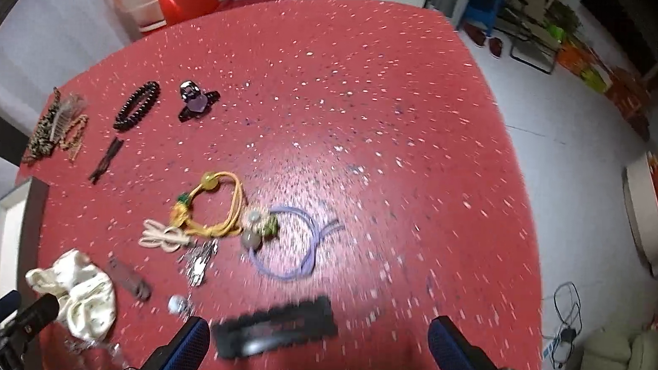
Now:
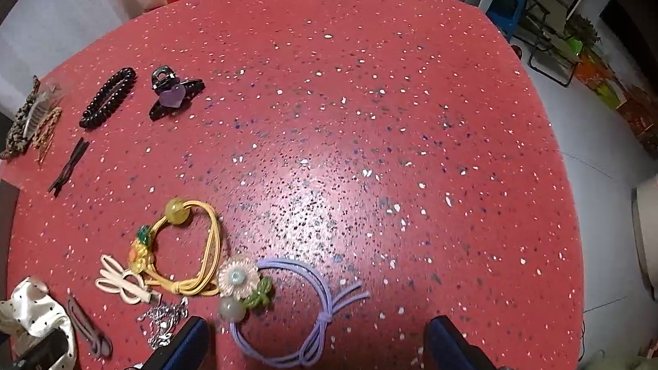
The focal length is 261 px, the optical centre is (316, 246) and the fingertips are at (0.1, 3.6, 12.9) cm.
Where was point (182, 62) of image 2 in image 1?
[198, 77]
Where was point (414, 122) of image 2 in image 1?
[373, 112]
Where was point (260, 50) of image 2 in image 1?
[259, 67]
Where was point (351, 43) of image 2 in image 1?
[327, 57]
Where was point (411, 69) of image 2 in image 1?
[373, 74]
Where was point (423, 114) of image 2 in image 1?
[380, 106]
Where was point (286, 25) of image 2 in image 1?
[277, 45]
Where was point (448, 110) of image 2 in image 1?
[400, 101]
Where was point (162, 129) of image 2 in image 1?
[190, 128]
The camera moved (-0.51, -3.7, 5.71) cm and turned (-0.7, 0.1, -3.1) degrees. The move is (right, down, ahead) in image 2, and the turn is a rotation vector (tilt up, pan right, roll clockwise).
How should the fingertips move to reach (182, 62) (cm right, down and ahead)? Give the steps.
Match in image 1: (198, 77)
Lens distortion: too large to triangulate
Depth by eye ≈ 14.9 cm
Right of the camera ≈ -10.7 cm
Down from the camera ≈ -14.7 cm
From the fingertips = (right, down, depth) − fingertips = (-10.7, -14.7, 14.9) − (0.1, 3.6, 12.9) = (-10.8, -18.3, 2.0) cm
Would closing now pinch that exact spot? no
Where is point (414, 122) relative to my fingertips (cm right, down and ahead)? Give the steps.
Match in image 1: (373, 112)
Lens distortion: too large to triangulate
Depth by eye ≈ 13.4 cm
Right of the camera ≈ 5.8 cm
Down from the camera ≈ -7.3 cm
From the fingertips = (right, down, depth) − fingertips = (5.8, -7.3, 13.4) − (0.1, 3.6, 12.9) = (5.7, -10.9, 0.5) cm
Would closing now pinch that exact spot? no
